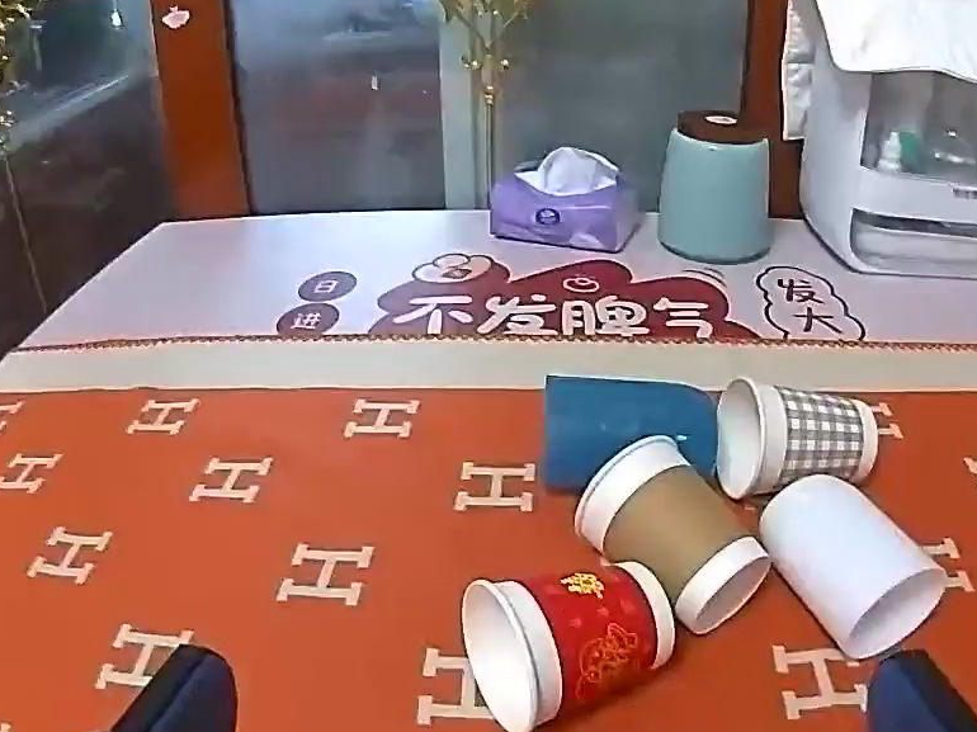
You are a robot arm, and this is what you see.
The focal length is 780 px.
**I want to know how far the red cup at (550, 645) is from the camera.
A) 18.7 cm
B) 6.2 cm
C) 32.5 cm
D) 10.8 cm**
C

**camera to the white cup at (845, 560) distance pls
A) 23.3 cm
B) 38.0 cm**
B

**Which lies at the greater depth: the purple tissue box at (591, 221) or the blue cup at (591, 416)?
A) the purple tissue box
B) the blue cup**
A

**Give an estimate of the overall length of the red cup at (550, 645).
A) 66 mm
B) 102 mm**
B

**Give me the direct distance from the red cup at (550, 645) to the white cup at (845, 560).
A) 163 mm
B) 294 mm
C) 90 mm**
A

